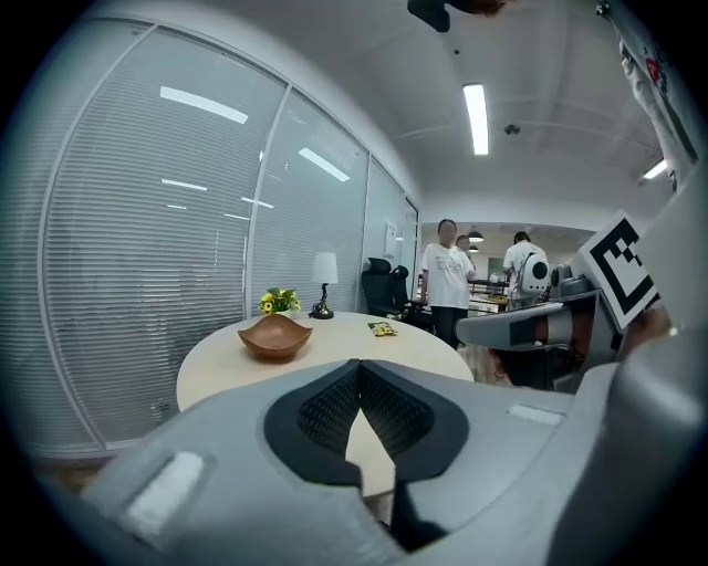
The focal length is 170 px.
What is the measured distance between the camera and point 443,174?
2.931 metres

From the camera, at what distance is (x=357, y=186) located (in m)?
1.528

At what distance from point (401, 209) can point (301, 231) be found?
188.7 centimetres

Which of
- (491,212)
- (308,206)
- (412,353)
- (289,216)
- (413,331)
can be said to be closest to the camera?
(412,353)

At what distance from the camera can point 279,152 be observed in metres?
0.856

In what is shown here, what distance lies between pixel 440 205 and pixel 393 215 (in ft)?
5.292

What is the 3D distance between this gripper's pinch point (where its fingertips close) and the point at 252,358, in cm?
50.6

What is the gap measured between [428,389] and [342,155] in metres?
1.725

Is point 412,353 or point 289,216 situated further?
point 289,216

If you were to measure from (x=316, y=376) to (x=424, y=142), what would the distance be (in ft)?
11.685

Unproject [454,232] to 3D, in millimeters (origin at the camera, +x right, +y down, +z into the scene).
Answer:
(1029, -496, 1571)

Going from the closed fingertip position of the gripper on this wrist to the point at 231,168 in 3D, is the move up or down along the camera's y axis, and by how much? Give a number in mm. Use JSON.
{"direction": "up", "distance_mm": 652}

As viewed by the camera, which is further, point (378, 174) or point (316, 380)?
point (378, 174)

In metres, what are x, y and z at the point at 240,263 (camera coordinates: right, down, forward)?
(-0.628, -0.089, 0.806)

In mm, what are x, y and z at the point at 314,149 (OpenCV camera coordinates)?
(-313, -996, 1067)

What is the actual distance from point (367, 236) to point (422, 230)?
7.526 ft

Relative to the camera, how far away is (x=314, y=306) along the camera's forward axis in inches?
38.04

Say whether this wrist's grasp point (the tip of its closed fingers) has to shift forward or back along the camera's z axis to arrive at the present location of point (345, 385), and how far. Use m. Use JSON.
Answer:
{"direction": "back", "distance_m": 0.025}

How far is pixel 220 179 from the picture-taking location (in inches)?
25.38

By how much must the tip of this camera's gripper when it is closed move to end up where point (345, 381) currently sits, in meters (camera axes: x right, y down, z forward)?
(-0.014, 0.004, -0.025)

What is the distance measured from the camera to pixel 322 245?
49.71 inches

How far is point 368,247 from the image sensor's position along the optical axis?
1.777 metres

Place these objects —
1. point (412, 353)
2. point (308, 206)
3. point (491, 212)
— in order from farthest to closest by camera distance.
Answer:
point (491, 212) > point (308, 206) > point (412, 353)

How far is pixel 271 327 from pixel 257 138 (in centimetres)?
107.3

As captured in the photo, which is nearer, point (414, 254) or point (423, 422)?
point (423, 422)

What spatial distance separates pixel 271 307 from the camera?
0.676 metres

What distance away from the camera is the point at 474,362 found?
5.598 ft
